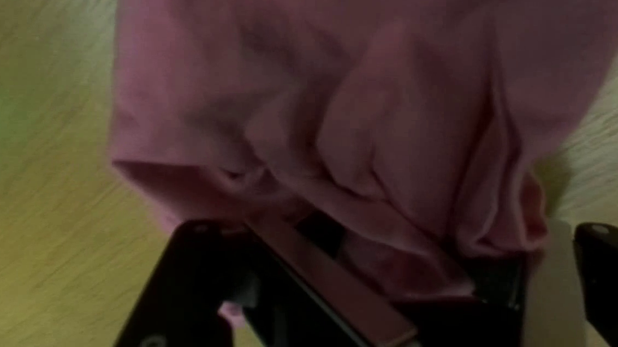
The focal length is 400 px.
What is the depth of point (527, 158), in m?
0.118
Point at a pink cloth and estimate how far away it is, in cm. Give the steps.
Location: (356, 85)
Edges: (111, 127), (574, 127)
Apparent size = 574 − 111 = 463 px
True size ≈ 15.6 cm
Depth = focal length × true size / apparent size = 400 × 15.6 / 463 = 13.5 cm
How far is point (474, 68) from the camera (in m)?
0.117
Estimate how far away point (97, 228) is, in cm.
18.7
